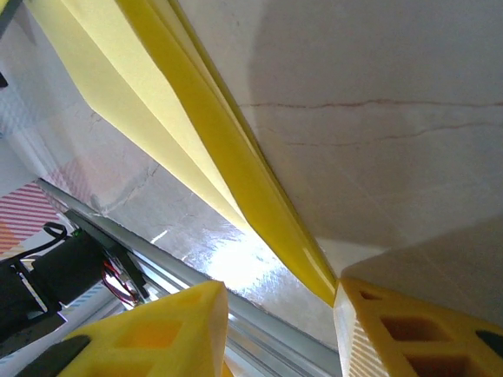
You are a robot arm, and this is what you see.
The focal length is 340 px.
Q1. As viewed from the wrist camera, by how much is the yellow sheet at pixel (132,60) above or below the gripper's line?
A1. up by 5.8 centimetres

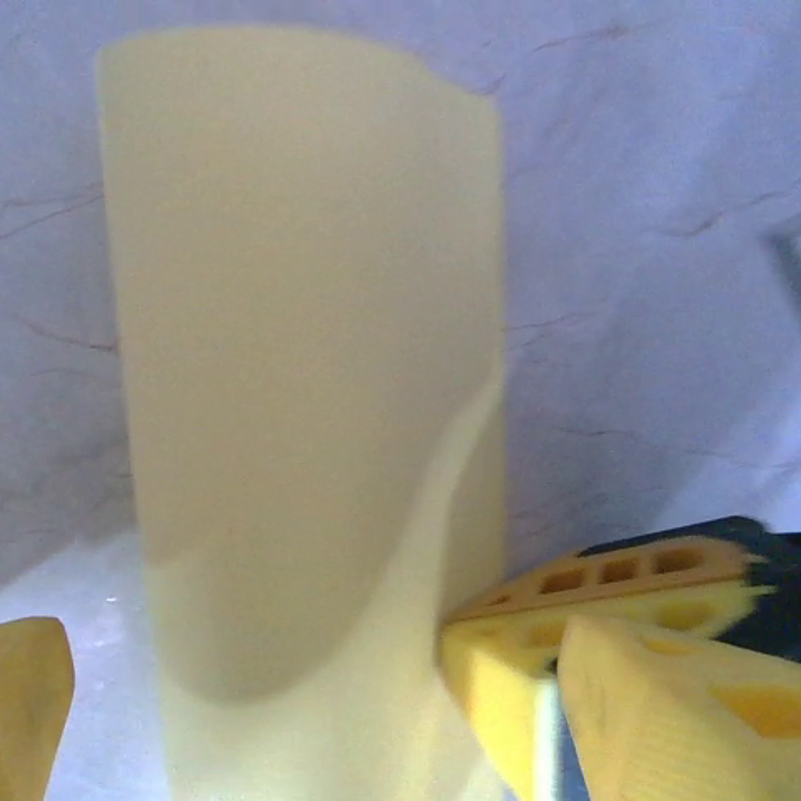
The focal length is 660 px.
Q2. As viewed from the wrist camera, by how much is the yellow paper at pixel (304,199) above or below the gripper's line?
A2. up by 5.3 centimetres

